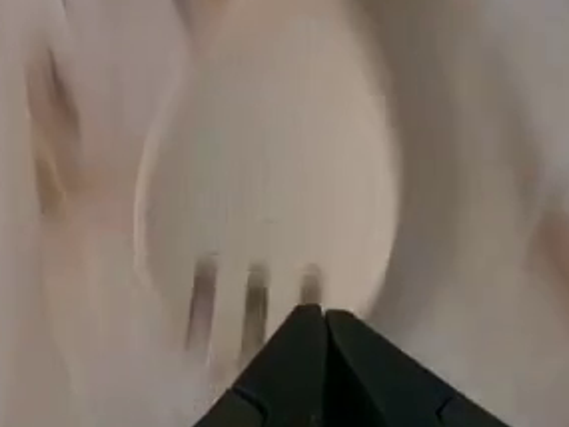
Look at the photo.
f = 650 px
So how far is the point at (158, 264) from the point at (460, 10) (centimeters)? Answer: Roughly 12.2 centimeters in a straight line.
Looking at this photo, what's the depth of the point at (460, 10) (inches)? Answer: That's 7.8 inches.
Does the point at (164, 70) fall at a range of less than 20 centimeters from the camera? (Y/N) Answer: Y
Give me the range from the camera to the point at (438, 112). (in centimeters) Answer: That's 17.7 centimeters.
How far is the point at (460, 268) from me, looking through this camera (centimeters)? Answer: Looks like 15.4 centimeters.
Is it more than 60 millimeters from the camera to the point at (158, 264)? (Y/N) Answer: Y
